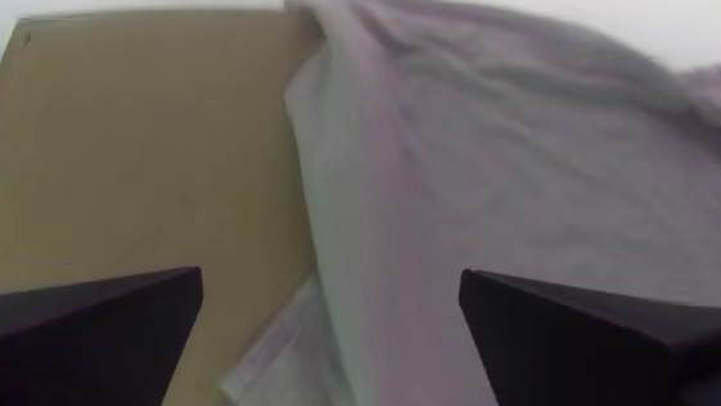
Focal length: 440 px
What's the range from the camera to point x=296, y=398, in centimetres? 25.3 cm.
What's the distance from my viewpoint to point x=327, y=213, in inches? 11.5 in.
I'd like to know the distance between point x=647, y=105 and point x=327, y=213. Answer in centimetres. 34.4 cm.
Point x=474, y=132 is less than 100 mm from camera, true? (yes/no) No.
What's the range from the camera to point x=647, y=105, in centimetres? 37.8 cm.
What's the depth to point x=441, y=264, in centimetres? 29.5 cm.
